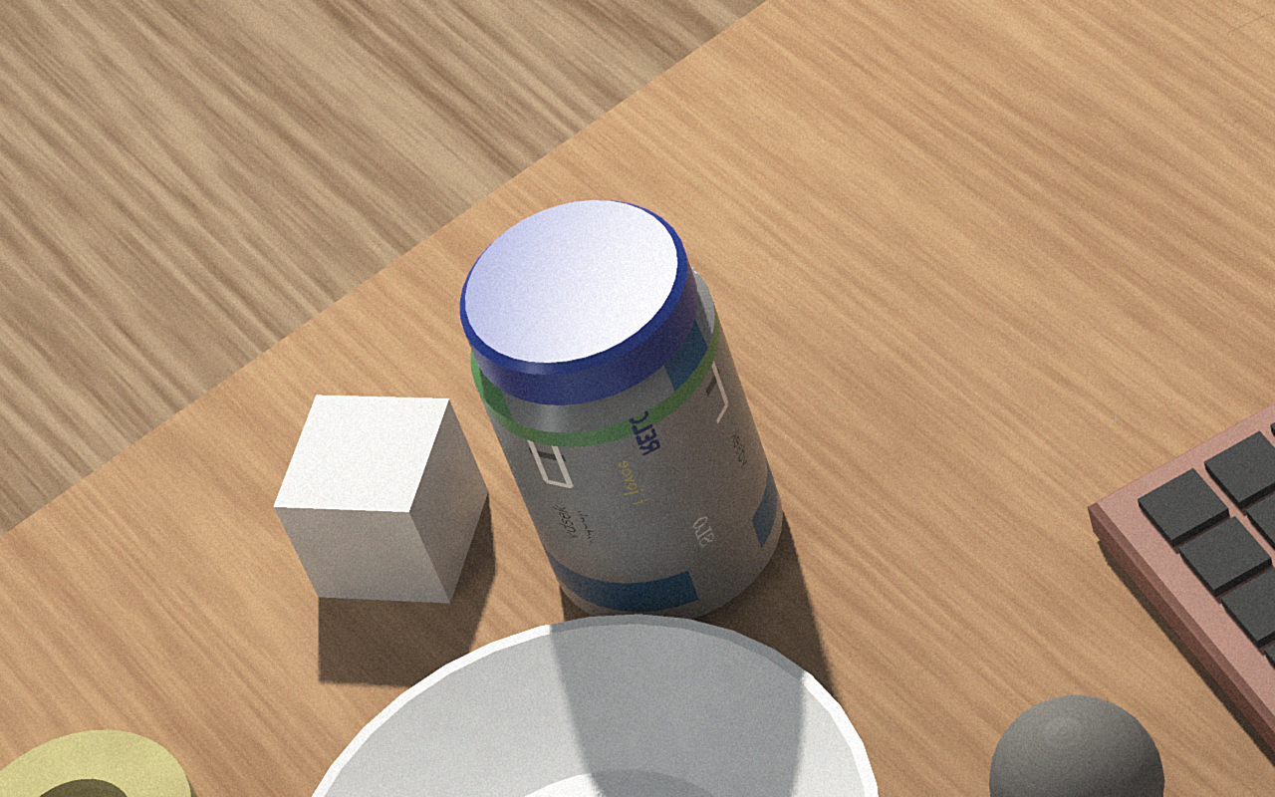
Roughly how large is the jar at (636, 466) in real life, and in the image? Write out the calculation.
Physical size: about 10.9 cm
Edges: (548, 209), (688, 618)
Apparent size = sqrt((688 - 548)^2 + (618 - 209)^2) = 432 px
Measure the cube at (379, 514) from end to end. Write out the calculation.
Physical size: about 5.2 cm
Edges: (376, 598), (385, 396)
Apparent size = sqrt((385 - 376)^2 + (598 - 396)^2) = 202 px
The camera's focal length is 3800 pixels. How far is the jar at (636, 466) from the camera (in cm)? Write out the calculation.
Distance = focal length * physical size / apparent size = 3800 * 10.9 / 432 = 95.9 cm
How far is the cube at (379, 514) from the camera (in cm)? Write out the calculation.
Distance = focal length * physical size / apparent size = 3800 * 5.2 / 202 = 97.8 cm
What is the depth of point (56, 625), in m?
1.006
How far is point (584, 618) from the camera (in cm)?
93.1
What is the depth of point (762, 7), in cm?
109.9
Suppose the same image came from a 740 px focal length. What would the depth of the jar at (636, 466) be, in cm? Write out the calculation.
Distance = focal length * physical size / apparent size = 740 * 10.9 / 432 = 18.7 cm
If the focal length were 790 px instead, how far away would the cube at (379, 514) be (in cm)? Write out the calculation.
Distance = focal length * physical size / apparent size = 790 * 5.2 / 202 = 20.3 cm
